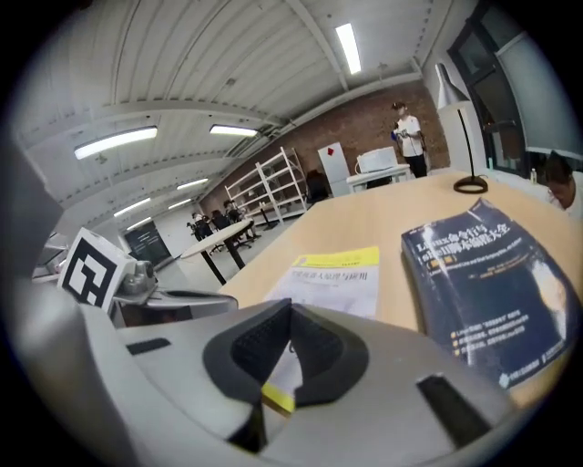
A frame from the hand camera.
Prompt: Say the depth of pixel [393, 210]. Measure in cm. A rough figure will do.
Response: 40

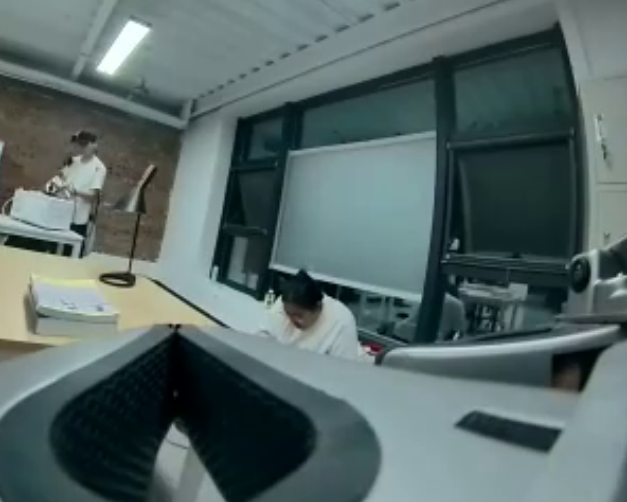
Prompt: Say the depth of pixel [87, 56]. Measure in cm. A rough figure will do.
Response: 237

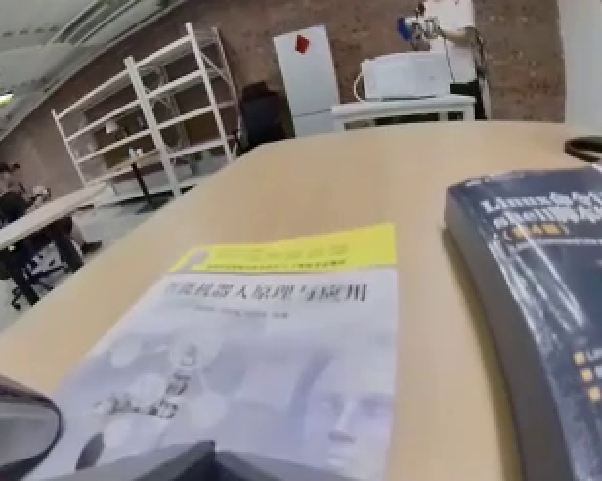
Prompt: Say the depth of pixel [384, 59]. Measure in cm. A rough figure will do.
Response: 173

